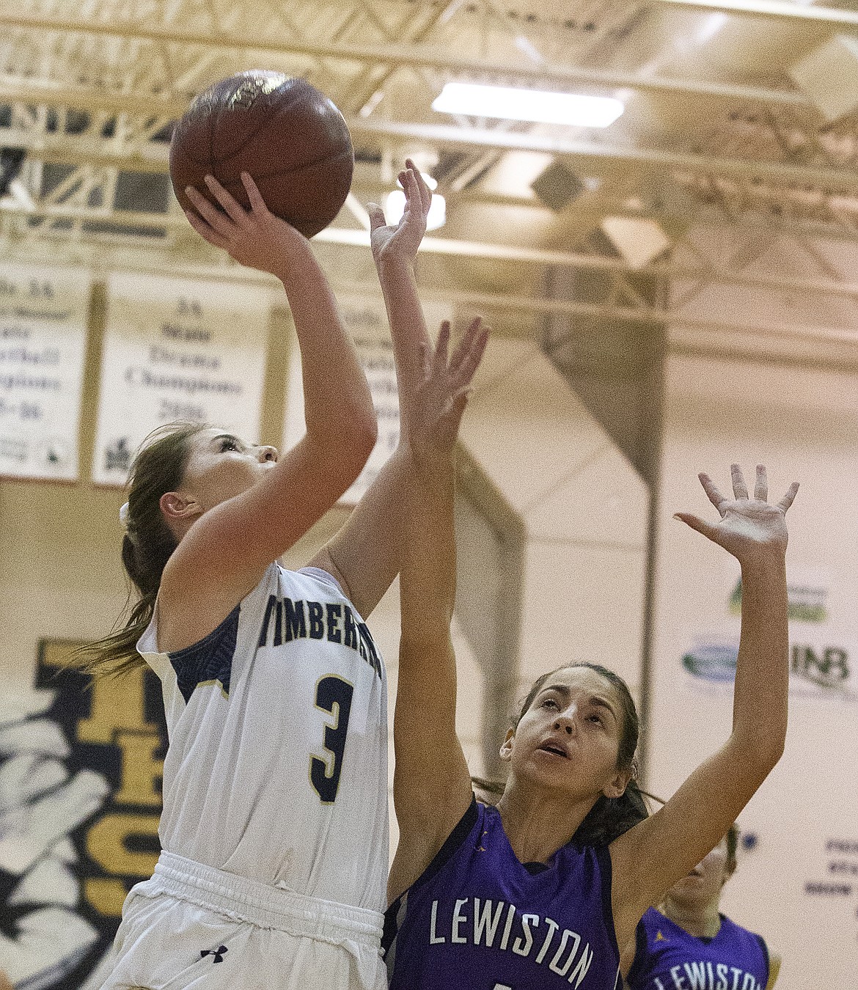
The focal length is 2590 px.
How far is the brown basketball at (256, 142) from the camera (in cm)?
459.0
